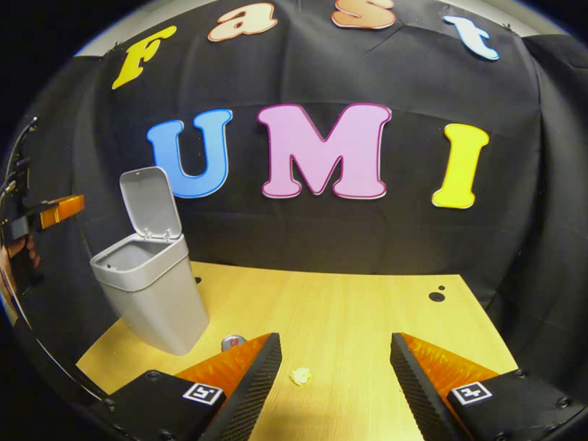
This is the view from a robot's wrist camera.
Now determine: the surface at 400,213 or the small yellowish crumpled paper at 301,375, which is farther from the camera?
the surface at 400,213
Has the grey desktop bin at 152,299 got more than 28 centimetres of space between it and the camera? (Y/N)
Y
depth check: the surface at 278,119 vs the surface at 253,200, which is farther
the surface at 253,200
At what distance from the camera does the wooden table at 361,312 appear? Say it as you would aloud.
fifty-six centimetres
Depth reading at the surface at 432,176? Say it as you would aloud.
fifty-six centimetres
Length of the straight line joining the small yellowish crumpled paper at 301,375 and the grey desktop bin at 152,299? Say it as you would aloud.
thirty-five centimetres
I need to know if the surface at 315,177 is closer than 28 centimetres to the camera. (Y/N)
N
